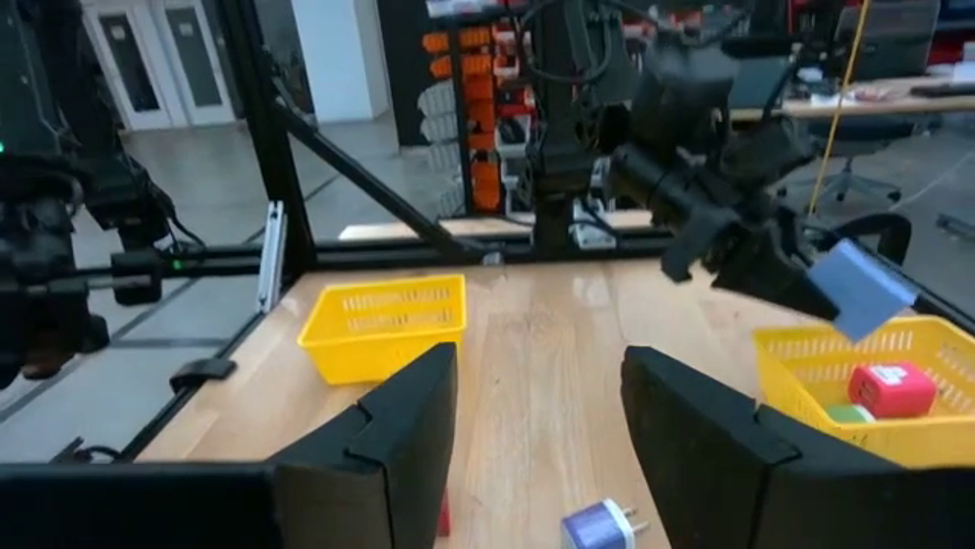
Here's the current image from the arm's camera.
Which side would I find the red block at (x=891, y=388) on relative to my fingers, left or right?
Right!
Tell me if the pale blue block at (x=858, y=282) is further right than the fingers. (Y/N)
Y
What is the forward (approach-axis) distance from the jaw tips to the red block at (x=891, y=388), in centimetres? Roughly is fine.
21 cm.
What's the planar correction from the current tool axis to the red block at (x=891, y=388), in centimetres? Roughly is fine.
The sideways and vertical offset from the gripper's axis to the red block at (x=891, y=388) is 28 cm right and 15 cm down.
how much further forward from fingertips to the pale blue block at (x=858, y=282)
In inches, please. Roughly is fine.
8 in along the approach axis.
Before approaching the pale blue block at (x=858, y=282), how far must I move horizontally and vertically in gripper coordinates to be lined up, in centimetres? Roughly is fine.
Move the gripper 23 cm right and 6 cm down.
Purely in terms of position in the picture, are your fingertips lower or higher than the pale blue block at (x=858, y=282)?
In the picture, the fingertips appear lower than the pale blue block at (x=858, y=282).
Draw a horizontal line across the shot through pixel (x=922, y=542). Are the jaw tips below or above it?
In the shot, the jaw tips are above pixel (x=922, y=542).
